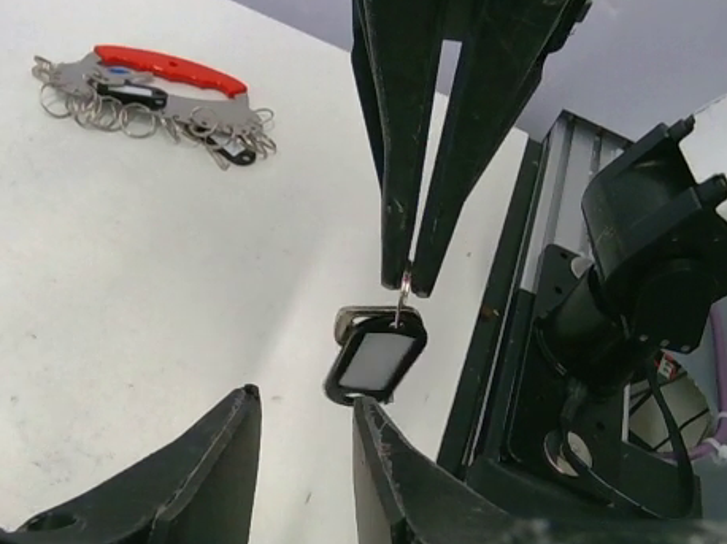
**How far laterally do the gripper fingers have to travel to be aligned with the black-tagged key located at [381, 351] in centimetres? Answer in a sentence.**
The side-to-side move that centers the gripper on the black-tagged key located at [381, 351] is 2.1cm to the right.

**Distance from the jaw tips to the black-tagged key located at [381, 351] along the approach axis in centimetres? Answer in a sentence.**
Measured along the approach axis, the fingertips are short of the black-tagged key located at [381, 351] by 2.6cm.

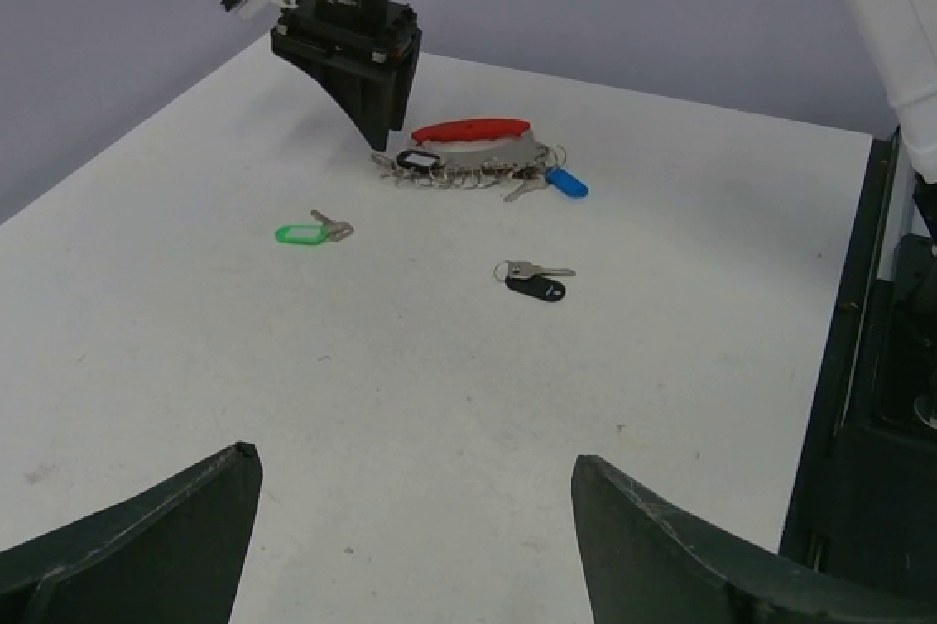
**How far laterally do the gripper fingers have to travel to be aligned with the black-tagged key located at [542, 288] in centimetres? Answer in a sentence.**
The side-to-side move that centers the gripper on the black-tagged key located at [542, 288] is 8.4cm to the right.

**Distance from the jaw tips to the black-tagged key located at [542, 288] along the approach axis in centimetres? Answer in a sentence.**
Measured along the approach axis, the fingertips are short of the black-tagged key located at [542, 288] by 30.0cm.

